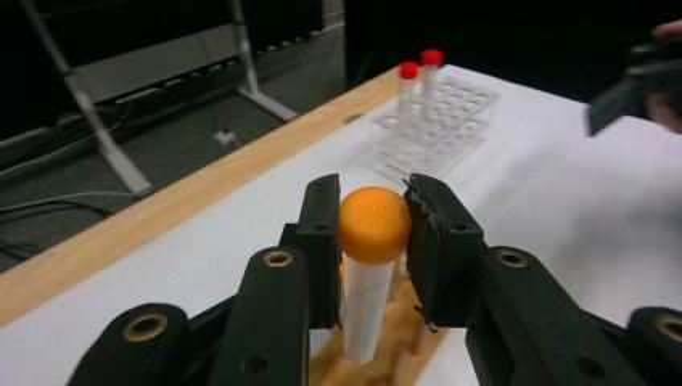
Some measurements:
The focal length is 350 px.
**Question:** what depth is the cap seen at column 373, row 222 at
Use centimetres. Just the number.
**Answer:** 8.8

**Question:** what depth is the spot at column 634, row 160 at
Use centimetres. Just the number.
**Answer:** 44.4

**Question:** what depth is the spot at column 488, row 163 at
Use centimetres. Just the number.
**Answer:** 45.0

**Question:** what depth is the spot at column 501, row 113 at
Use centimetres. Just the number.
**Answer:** 54.1

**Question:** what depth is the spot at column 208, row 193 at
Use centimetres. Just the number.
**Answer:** 45.2

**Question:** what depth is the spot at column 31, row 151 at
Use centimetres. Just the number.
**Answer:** 158.1

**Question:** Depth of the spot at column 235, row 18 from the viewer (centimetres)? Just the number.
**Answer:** 163.2

